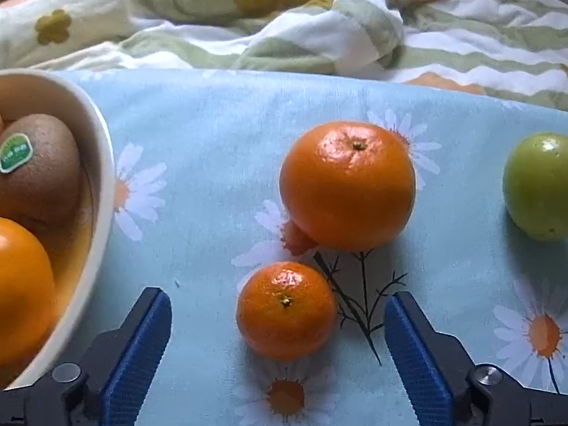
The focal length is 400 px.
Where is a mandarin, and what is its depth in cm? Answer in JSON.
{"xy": [347, 185], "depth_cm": 14.6}
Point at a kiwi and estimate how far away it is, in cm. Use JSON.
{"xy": [33, 174], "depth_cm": 14.4}
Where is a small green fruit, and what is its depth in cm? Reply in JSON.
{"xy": [550, 179], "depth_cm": 15.2}
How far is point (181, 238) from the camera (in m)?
0.177
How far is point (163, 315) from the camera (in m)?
0.110
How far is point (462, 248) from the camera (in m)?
0.179
